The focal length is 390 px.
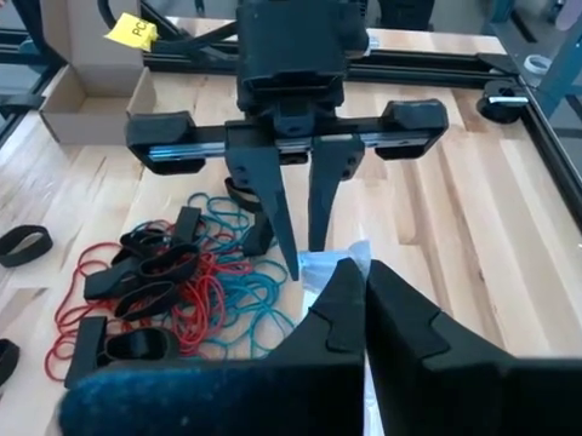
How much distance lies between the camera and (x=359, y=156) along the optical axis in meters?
0.227

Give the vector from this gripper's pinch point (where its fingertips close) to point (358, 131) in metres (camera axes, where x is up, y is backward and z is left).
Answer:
(0.070, -0.123, -0.020)

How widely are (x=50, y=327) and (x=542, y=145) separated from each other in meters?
0.629

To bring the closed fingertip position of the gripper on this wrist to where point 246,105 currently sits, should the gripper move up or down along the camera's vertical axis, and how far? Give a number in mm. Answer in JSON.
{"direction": "up", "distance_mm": 81}

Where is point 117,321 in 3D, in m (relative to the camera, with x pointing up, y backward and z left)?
(-0.096, -0.377, 0.159)

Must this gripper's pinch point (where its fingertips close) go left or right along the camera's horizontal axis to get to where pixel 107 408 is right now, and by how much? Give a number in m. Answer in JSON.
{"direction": "left", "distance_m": 0.037}

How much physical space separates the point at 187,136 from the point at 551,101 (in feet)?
4.602

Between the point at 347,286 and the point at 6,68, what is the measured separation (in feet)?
2.501

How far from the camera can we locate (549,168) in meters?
0.507

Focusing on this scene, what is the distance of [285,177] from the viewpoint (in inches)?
19.72

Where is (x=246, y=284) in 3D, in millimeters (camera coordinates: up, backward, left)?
(-65, -396, 43)

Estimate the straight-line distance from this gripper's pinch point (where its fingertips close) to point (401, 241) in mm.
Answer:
346

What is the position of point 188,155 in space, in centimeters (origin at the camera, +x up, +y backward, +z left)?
(3.7, -24.2, 6.1)

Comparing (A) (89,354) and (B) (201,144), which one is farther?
(A) (89,354)

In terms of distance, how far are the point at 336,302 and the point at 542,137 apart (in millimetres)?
588

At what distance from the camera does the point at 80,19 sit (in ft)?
1.776

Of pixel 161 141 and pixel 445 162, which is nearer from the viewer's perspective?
pixel 161 141

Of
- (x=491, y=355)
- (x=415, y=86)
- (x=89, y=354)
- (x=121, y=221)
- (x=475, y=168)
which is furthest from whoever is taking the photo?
(x=415, y=86)

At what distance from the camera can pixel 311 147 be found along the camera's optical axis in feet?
0.785

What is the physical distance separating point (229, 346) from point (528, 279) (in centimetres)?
31.9

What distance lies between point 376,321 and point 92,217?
446mm

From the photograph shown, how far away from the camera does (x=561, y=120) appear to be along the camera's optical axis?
1825 millimetres

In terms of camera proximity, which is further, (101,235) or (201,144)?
(101,235)

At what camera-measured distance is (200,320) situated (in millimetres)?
364

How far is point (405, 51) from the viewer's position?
66.7 cm

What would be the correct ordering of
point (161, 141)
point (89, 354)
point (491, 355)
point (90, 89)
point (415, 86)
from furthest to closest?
1. point (415, 86)
2. point (90, 89)
3. point (89, 354)
4. point (161, 141)
5. point (491, 355)

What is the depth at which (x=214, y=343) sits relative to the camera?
365 millimetres
